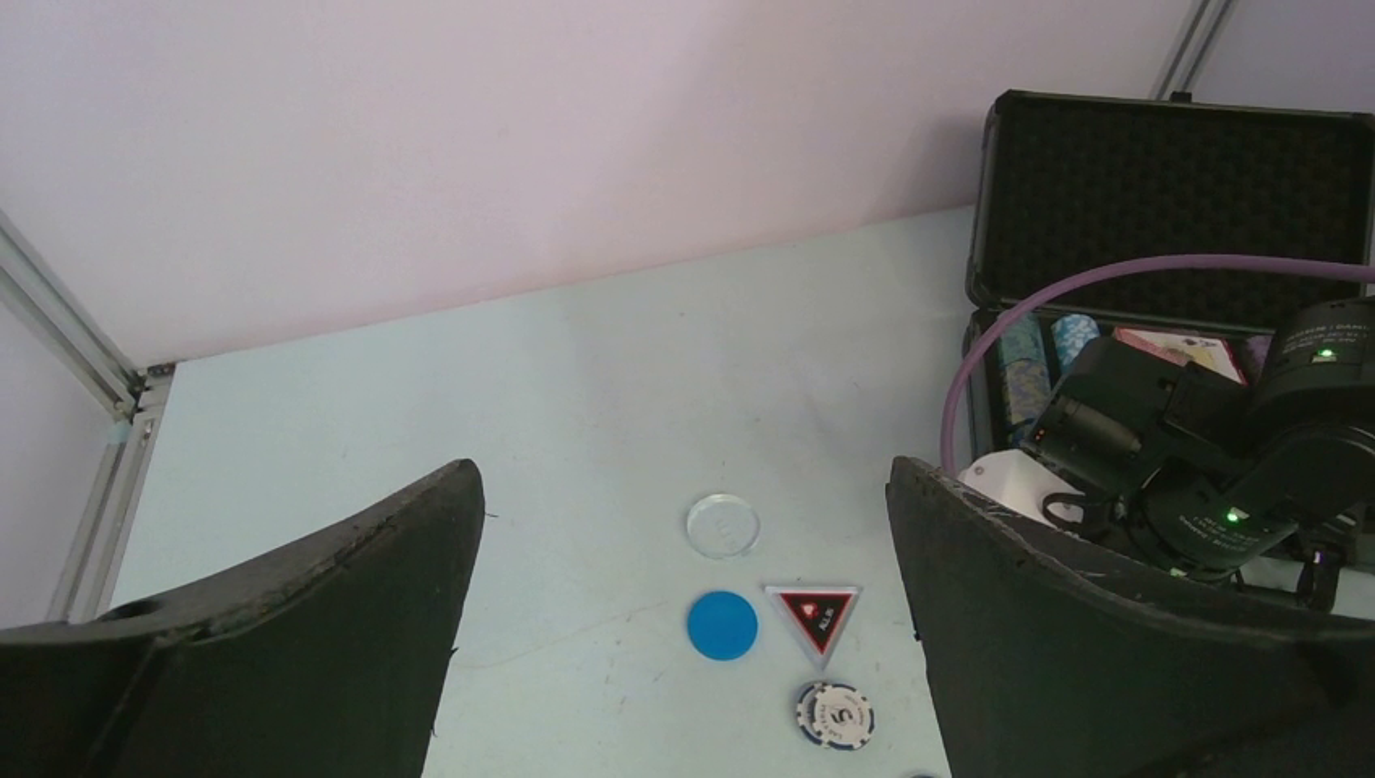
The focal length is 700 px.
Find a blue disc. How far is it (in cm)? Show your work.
Position in the image: (723, 623)
Opposite edges: (697, 601), (746, 650)
Size in the image = √((746 - 697)² + (650 - 601)²) = 69 px
Physical size ≈ 4.9 cm
Depth = focal length × physical size / size in the image = 700 × 4.9 / 69 = 49.7 cm
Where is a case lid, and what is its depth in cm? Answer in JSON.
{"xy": [1124, 179], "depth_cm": 64.0}
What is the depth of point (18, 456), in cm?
55.8
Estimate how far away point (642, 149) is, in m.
0.685
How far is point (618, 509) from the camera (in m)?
0.563
